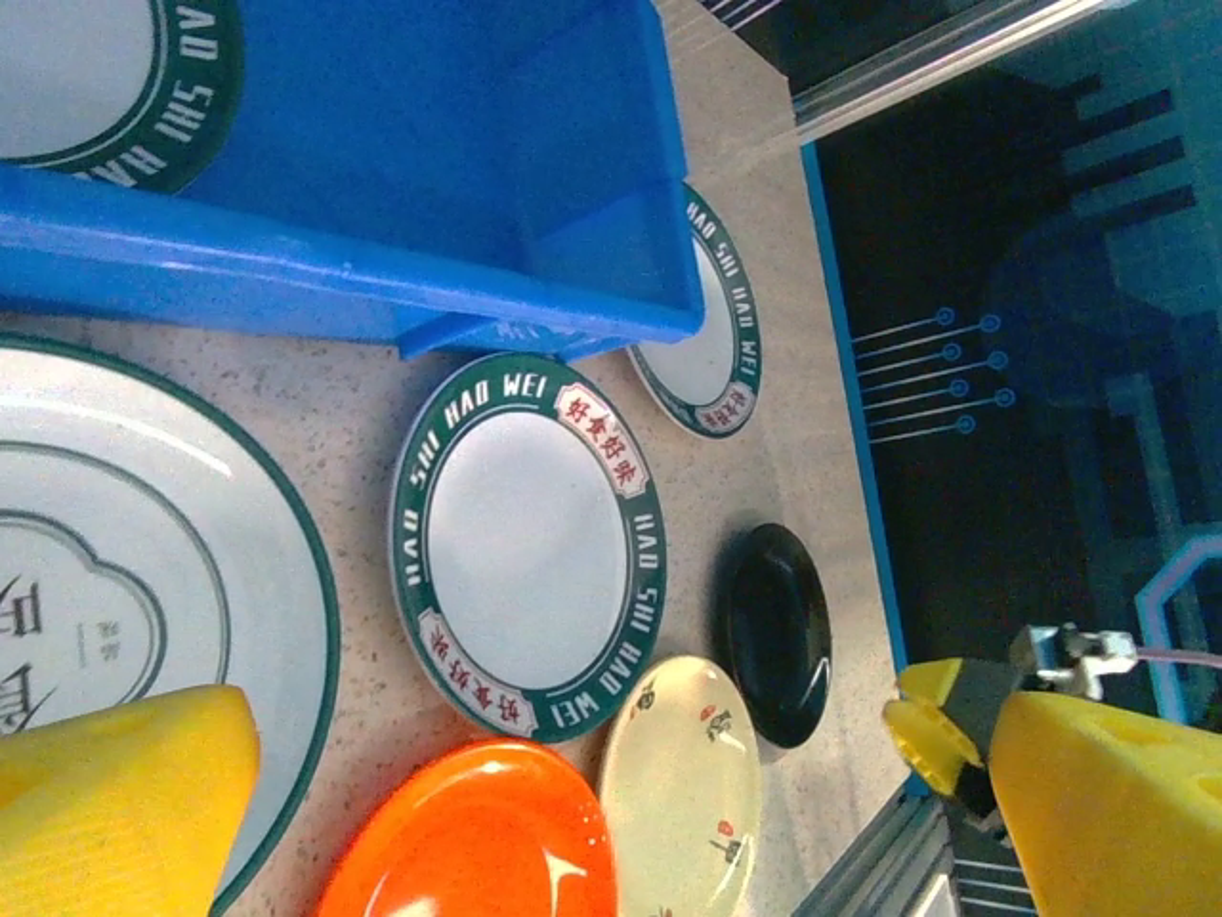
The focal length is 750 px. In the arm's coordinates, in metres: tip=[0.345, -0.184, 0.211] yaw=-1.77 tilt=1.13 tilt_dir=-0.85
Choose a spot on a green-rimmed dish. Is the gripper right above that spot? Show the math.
Green-rimmed dish: at (526, 545)
Where the gripper would land: (85, 715)
Gap right in the picture: about 0.168 m
Gap up in the picture: about 0.079 m
Picture right, in the arm's axes = (cos(yaw), sin(yaw)) = (cos(-1.77), sin(-1.77)) = (-0.198, -0.980)
Picture up, in the arm's axes = (-sin(yaw), cos(yaw)) = (0.980, -0.198)
Move = gap right * picture right + gap up * picture up = 0.168 * (-0.198, -0.980) + 0.079 * (0.980, -0.198) = (0.044, -0.180) m
Goal = tip + move = (0.345, -0.184) + (0.044, -0.180) = (0.389, -0.364) m
Distance to move = sqrt(0.044^2 + (-0.180)^2) = 0.185 m
Lined up (within 0.02 m)? 0.185 >= 0.02, so no
